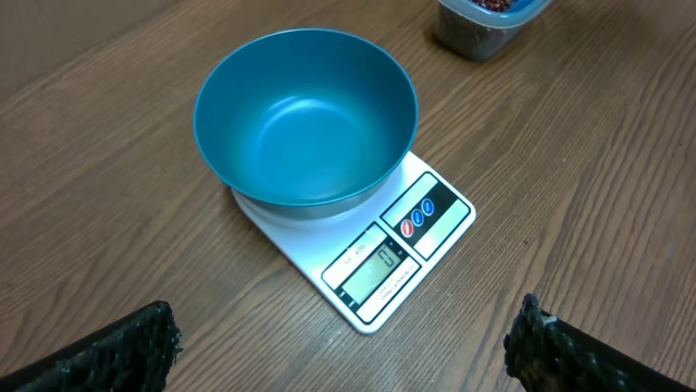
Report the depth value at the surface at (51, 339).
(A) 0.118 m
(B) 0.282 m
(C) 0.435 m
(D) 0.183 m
B
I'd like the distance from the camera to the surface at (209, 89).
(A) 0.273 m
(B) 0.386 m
A
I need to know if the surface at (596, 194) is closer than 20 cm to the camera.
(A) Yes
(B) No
B
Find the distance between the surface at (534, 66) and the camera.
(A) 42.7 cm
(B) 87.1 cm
A
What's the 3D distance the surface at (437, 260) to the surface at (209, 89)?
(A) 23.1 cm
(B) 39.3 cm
A
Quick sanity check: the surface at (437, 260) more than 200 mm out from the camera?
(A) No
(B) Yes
B
